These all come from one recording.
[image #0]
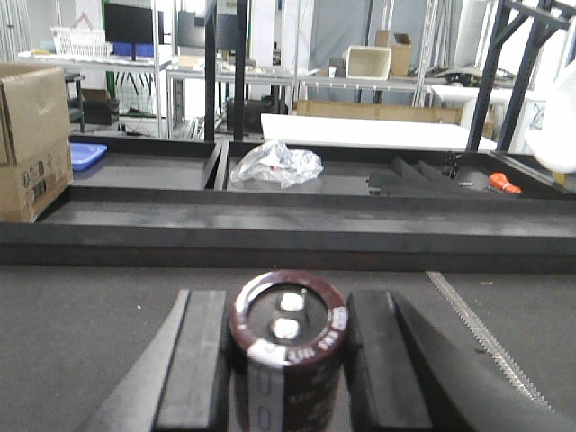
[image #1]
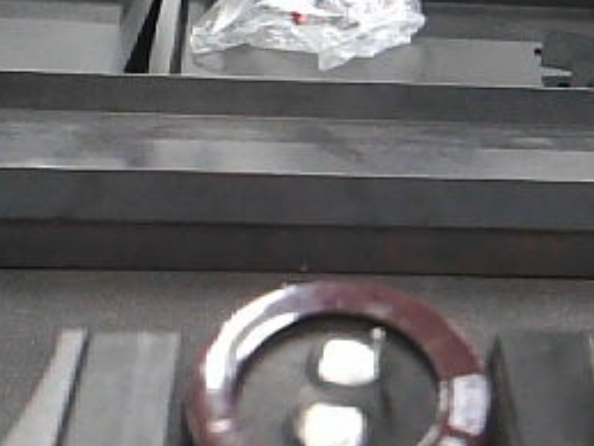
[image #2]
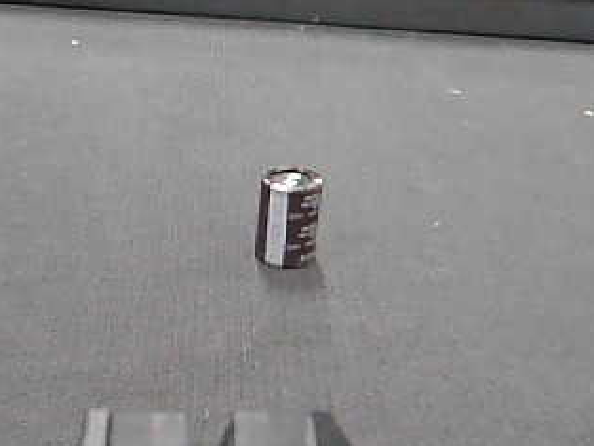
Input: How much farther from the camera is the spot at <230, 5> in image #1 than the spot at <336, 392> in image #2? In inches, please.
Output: 43.8 inches
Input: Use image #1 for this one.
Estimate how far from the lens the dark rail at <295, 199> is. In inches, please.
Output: 30.4 inches
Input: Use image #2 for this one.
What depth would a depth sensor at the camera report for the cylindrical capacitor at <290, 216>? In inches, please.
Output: 17.7 inches
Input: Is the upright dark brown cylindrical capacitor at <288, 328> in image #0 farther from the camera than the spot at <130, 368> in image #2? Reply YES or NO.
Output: NO
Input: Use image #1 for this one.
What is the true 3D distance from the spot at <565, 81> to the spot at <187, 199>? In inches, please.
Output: 30.6 inches
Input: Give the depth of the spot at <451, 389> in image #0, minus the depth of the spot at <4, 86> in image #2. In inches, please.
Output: -22.6 inches
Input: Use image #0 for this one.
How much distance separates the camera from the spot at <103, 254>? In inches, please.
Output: 29.4 inches
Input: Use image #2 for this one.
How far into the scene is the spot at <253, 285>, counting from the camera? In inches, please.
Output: 17.6 inches
